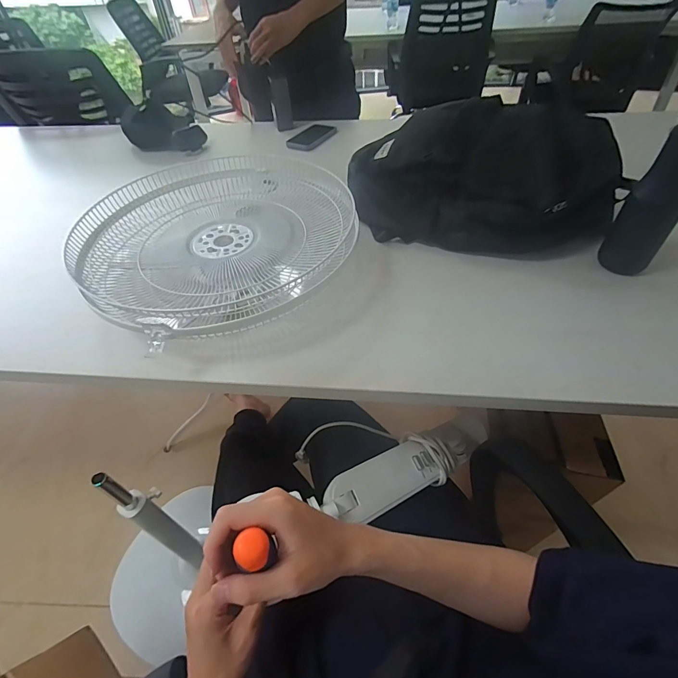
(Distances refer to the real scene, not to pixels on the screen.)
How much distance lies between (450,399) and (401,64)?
205.0 centimetres

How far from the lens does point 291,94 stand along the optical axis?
1077 mm

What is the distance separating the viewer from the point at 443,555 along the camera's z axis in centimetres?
36.3

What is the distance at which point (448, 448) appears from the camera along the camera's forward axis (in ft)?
2.12

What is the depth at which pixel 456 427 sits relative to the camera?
0.67 metres

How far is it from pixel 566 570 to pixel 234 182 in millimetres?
779

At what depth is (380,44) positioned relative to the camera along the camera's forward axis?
214.1 cm

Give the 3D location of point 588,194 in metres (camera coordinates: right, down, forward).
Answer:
(0.404, -0.233, 0.611)

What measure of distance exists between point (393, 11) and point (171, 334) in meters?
2.33

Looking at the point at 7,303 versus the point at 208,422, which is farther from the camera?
the point at 208,422

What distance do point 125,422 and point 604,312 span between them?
1.46m

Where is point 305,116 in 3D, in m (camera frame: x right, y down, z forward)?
(-0.102, -0.671, 1.135)

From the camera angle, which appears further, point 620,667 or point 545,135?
point 545,135

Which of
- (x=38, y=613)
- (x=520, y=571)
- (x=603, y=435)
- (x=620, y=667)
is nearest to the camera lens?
(x=620, y=667)

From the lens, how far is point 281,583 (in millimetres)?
287

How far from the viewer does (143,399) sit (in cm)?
135.8

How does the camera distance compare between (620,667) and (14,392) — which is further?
(14,392)

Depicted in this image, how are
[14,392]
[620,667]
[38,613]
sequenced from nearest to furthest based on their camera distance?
[620,667] < [38,613] < [14,392]

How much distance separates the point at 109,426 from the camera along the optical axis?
1.37 meters

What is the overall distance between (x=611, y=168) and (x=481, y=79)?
162.1cm

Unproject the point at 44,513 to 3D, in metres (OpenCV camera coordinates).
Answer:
(-0.905, 0.538, 1.161)

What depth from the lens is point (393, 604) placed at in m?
0.42

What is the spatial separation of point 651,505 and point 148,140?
175.3 centimetres
